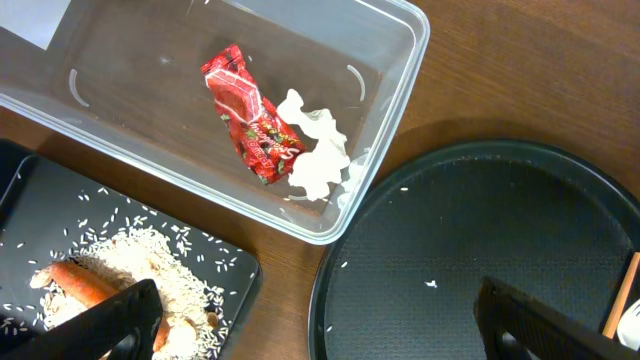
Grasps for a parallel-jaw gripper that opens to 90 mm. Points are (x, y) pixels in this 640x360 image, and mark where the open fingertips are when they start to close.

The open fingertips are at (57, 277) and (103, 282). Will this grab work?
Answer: No

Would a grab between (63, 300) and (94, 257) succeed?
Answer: Yes

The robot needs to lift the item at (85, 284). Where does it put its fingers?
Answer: [[68, 300], [92, 260]]

